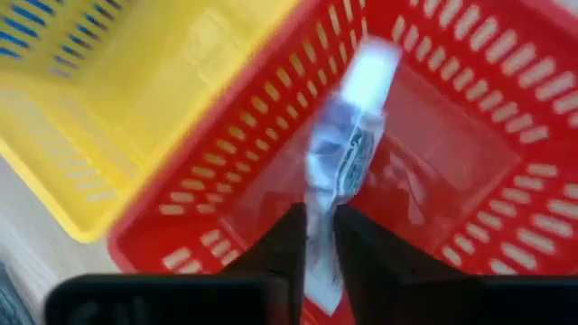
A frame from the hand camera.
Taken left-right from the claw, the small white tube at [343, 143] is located 1 cm to the right.
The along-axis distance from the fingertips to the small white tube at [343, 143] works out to 1 cm.
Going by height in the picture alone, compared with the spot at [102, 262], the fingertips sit higher.
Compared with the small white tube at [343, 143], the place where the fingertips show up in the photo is lower.
